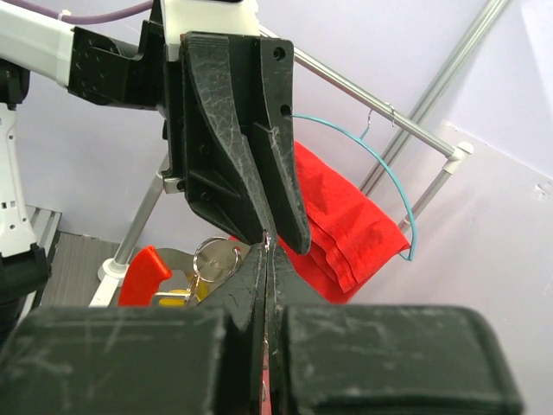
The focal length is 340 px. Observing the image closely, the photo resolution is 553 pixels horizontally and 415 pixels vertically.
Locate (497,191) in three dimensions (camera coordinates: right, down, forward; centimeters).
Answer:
(46.9, -4.1, 70.0)

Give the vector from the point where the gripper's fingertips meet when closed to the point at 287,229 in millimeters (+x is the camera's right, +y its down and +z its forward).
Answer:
(10, -8, 29)

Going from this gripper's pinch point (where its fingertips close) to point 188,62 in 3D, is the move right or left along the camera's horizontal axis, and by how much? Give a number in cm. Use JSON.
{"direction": "left", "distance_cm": 4.0}

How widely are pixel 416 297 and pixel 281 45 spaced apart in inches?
29.42

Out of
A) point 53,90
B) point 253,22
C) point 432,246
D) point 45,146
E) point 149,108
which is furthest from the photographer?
point 432,246

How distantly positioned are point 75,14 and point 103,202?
38.3 centimetres

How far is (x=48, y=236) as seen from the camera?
695mm

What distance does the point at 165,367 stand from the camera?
0.03 metres

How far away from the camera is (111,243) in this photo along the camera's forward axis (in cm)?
77.5

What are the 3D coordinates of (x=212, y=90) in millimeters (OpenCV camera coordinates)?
(-31, -62, 174)

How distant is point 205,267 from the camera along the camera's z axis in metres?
0.16

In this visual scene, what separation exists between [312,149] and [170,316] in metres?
0.87

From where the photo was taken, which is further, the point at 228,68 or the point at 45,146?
the point at 45,146

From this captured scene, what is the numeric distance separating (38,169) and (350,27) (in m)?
0.73

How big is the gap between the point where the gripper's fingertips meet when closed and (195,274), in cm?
3.7

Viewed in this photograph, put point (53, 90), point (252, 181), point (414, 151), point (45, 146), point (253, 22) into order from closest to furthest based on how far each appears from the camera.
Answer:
point (252, 181)
point (253, 22)
point (53, 90)
point (45, 146)
point (414, 151)

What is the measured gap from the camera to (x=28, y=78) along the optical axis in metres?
0.41

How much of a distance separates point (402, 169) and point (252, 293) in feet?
2.99

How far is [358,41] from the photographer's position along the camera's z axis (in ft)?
2.48

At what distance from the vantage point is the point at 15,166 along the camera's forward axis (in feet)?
1.42

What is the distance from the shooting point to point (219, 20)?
0.19 m

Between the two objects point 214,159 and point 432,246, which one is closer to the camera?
point 214,159

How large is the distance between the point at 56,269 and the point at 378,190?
808mm

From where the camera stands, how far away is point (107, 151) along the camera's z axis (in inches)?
28.48

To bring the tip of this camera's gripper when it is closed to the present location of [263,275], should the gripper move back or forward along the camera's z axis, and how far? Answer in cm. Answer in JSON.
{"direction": "back", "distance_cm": 4.5}

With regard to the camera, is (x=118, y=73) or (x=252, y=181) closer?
(x=252, y=181)

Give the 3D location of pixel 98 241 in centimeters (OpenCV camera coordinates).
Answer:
(-38.9, 6.8, 75.9)
